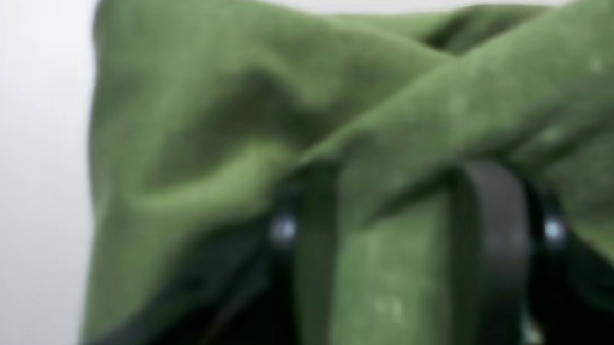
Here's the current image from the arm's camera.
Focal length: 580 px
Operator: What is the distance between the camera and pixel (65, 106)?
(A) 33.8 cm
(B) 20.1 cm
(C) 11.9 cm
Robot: (C) 11.9 cm
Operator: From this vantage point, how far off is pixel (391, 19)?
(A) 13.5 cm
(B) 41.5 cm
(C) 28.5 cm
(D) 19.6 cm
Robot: (A) 13.5 cm
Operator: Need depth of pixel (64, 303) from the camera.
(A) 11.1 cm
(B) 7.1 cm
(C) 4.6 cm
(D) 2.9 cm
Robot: (A) 11.1 cm
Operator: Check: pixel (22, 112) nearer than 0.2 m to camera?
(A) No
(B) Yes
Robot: (B) Yes
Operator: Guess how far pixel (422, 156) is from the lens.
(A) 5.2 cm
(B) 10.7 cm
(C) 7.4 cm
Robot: (B) 10.7 cm
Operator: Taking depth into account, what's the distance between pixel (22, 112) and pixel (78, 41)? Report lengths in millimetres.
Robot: 18 mm
